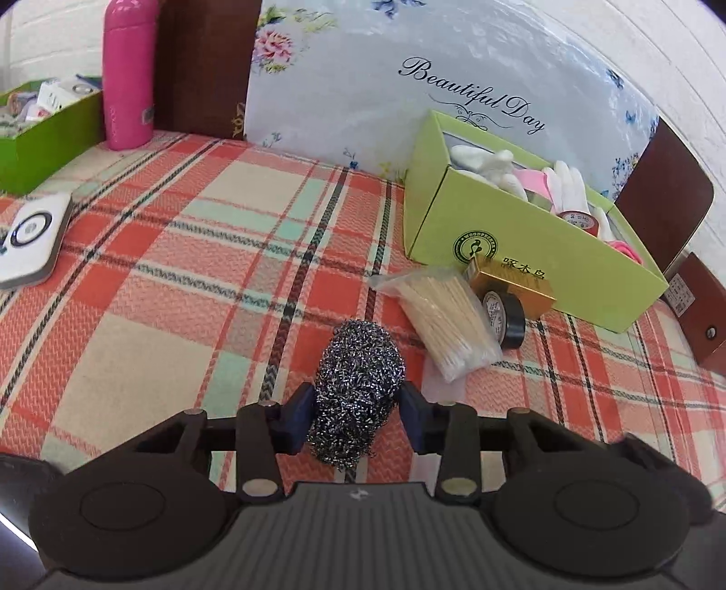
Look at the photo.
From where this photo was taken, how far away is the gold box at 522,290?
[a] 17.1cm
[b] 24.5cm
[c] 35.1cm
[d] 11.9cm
b
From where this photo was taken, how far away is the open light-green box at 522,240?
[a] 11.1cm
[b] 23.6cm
b
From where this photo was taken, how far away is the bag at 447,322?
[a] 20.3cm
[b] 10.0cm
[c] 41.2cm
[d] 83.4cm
a
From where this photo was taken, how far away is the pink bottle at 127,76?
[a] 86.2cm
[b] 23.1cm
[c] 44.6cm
b
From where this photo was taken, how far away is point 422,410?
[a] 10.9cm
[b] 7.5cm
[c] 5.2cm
a
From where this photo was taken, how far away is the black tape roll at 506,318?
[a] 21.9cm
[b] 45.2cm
a
